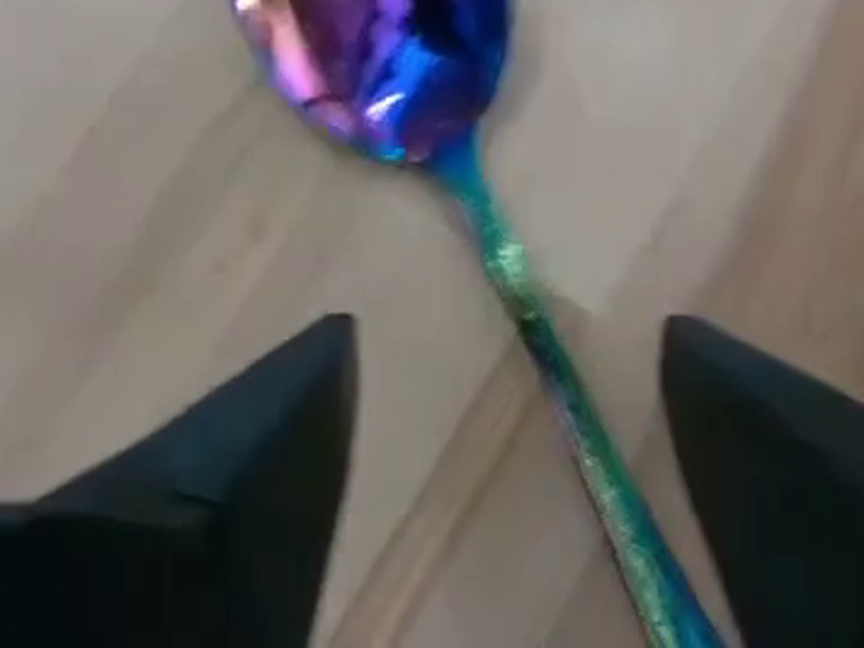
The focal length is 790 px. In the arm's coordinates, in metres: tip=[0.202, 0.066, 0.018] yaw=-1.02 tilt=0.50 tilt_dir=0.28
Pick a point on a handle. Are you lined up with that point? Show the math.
Handle: pixel (523, 299)
Spot straight below the gripper: (491, 352)
Error right in the picture ≈ 0.005 m
Error up in the picture ≈ 0.009 m
Picture right, in the arm's axes = (cos(yaw), sin(yaw)) = (cos(-1.02), sin(-1.02)) = (0.523, -0.852)
Picture up, in the arm's axes = (-sin(yaw), cos(yaw)) = (0.852, 0.523)
Move = error right × picture right + error up × picture up = 0.005 × (0.523, -0.852) + 0.009 × (0.852, 0.523) = (0.010, 0.000) m
Goal = tip + move = (0.202, 0.066) + (0.010, 0.000) = (0.212, 0.066) m
Distance to move = √(0.010² + 0.000²) = 0.010 m
Lined up (within 0.02 m)? 0.010 < 0.02, so yes
